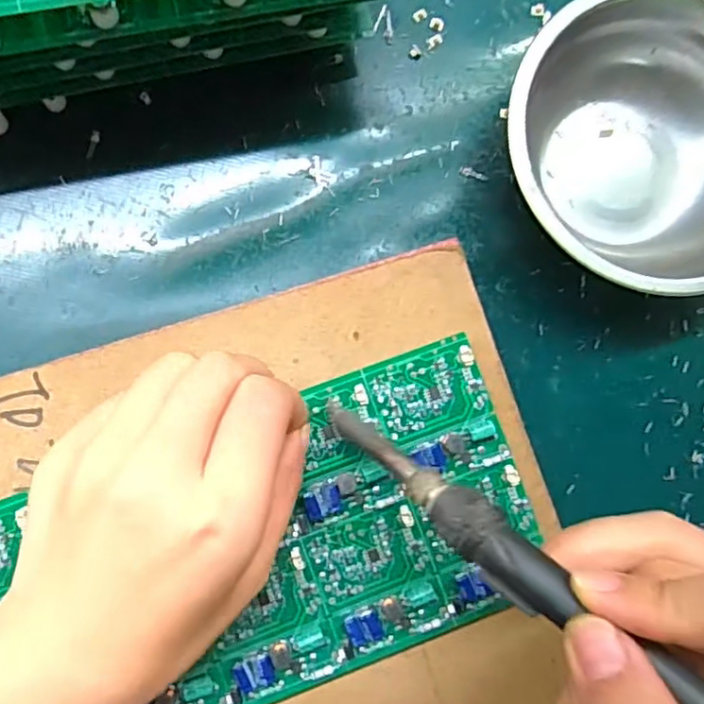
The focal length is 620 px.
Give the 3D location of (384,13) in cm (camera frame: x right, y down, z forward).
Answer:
(1.4, -15.5, 29.5)

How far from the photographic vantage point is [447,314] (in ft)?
0.874

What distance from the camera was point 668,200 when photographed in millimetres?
298

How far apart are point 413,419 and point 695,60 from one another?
0.648 feet

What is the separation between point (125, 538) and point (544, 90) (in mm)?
252

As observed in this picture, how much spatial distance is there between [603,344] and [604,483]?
63 millimetres

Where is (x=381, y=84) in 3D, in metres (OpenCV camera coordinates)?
(0.012, -0.122, 0.293)

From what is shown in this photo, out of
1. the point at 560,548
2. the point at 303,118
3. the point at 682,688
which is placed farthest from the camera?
the point at 303,118

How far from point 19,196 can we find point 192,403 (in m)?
0.154

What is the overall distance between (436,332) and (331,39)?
133 mm

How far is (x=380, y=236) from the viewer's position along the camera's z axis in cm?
28.4

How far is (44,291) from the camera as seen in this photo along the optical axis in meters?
0.259

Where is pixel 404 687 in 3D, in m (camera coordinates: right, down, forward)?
(0.021, 0.136, 0.246)

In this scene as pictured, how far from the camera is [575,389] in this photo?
0.952ft

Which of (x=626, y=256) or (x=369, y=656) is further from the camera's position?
(x=626, y=256)

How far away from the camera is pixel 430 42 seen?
299 millimetres

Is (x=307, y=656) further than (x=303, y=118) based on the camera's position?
No

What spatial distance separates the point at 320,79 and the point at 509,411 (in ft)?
0.561

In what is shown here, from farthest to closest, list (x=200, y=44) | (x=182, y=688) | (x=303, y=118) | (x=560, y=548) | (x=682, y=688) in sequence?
(x=303, y=118) > (x=200, y=44) > (x=182, y=688) > (x=560, y=548) > (x=682, y=688)

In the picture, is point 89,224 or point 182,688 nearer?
point 182,688

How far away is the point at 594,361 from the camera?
29.5 centimetres

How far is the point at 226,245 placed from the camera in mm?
272

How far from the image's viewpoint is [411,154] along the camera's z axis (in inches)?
11.49
